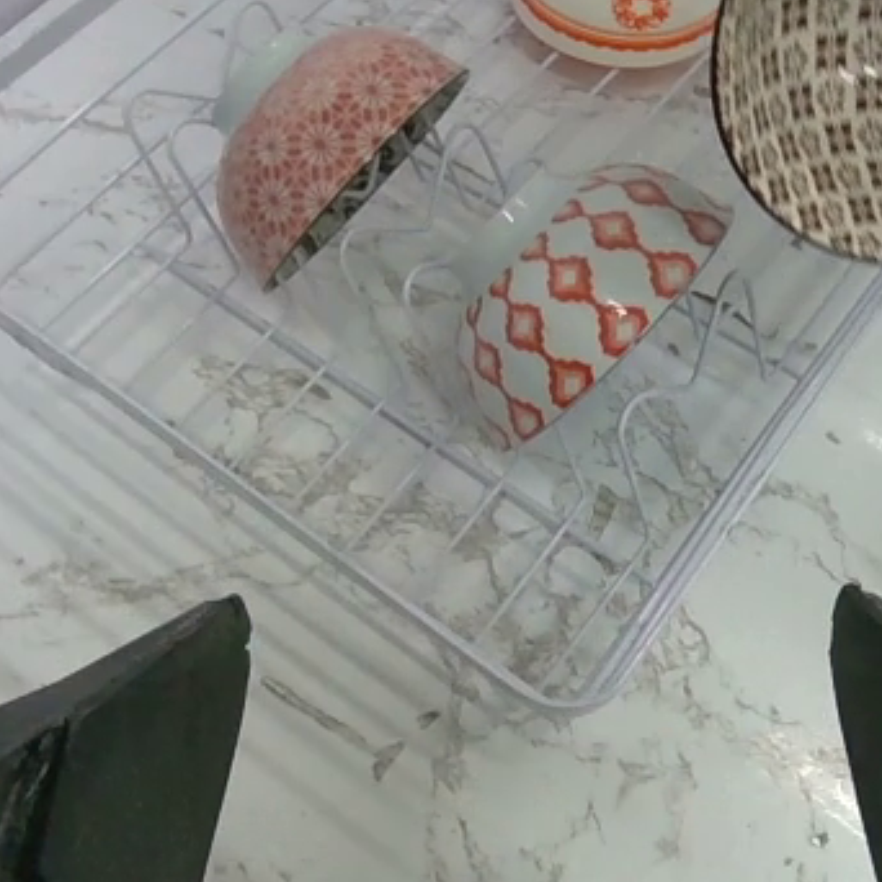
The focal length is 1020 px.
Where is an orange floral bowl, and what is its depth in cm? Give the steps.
Pixel: (364, 96)
Edges: (230, 239), (413, 39)
Apparent span = sqrt((413 - 230)^2 + (239 - 39)^2) = 271 px
Physical span: about 9.7 cm
Distance from the camera = focal length * physical span / apparent span = 1020 * 9.7 / 271 = 36.5 cm
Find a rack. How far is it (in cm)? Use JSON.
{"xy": [50, 192], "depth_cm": 47.7}
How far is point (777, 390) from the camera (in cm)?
43.8
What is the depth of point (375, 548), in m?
0.405
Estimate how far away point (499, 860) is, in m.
0.357
